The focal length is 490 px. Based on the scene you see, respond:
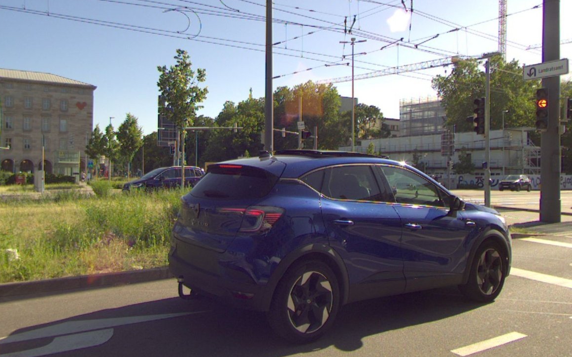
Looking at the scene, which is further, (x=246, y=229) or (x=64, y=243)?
(x=64, y=243)

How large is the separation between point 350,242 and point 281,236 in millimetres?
845

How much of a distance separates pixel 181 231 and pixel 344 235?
1498 mm

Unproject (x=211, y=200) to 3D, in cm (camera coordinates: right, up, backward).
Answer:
(-67, -19, -426)

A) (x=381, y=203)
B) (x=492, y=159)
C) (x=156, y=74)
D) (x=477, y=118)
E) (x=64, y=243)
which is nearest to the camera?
(x=381, y=203)

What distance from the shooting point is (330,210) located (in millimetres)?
4351

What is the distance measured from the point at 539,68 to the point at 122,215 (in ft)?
39.3

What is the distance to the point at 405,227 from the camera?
499cm

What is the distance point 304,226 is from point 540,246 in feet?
23.4

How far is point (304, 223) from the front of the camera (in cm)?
417

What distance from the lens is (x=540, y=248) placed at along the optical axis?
30.9ft

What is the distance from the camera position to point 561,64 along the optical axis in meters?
13.7

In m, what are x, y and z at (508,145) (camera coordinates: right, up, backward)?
(32.82, 4.87, -76.72)

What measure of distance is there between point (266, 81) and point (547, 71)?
13024mm

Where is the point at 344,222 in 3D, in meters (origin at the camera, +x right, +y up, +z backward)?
(0.50, -0.37, -4.43)

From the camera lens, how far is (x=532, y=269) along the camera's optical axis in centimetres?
747

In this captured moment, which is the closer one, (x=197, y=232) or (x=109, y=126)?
(x=197, y=232)

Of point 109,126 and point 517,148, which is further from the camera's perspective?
point 517,148

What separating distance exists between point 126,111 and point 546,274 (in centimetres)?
3973

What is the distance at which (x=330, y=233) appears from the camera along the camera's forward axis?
4349 mm

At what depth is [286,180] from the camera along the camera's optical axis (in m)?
4.24

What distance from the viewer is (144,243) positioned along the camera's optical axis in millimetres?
7493

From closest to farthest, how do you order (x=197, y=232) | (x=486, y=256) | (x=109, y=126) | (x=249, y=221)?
(x=249, y=221) < (x=197, y=232) < (x=486, y=256) < (x=109, y=126)
